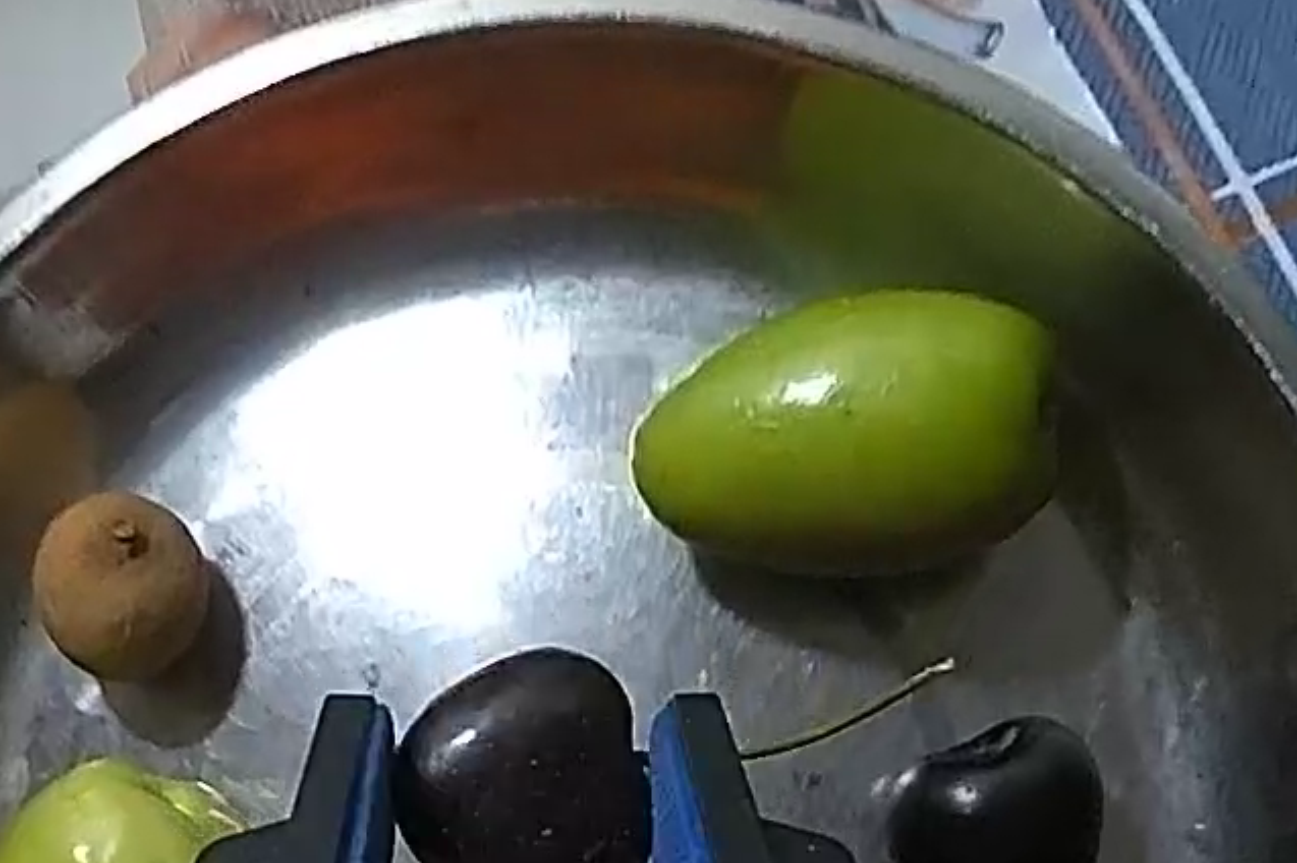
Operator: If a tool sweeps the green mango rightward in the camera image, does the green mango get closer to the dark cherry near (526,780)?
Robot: no
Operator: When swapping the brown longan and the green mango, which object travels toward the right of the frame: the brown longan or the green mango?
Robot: the brown longan
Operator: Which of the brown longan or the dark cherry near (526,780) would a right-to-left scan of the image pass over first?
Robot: the dark cherry
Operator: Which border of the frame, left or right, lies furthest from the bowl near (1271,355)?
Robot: left
